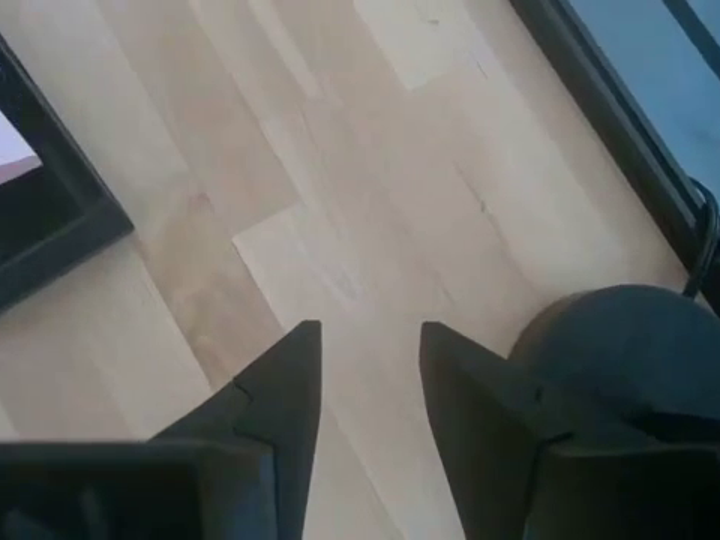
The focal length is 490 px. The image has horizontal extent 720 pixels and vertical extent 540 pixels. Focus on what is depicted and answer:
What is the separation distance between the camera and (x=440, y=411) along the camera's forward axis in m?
0.096

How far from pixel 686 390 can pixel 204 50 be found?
330mm

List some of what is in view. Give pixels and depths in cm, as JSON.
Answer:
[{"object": "bare wooden counter", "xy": [347, 195], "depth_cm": 28.4}, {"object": "black organizer", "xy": [2, 239], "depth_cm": 24.4}]

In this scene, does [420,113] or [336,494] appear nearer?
[336,494]

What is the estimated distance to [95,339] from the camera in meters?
0.245

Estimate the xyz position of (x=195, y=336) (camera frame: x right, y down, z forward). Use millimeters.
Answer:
(-87, 35, 254)

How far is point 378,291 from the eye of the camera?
275 mm

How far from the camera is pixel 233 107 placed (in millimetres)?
282

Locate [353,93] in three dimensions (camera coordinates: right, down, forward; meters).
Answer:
(-0.005, -0.107, 0.298)

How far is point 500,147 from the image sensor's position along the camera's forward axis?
0.308 m

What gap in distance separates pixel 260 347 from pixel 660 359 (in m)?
0.214

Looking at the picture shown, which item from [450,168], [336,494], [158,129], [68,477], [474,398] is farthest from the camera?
[450,168]

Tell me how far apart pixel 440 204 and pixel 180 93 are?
6.51 inches

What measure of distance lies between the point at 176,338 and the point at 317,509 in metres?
0.113

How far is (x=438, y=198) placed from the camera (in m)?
0.294

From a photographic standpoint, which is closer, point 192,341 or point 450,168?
point 192,341

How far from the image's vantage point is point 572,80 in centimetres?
32.1

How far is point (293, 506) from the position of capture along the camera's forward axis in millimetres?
74
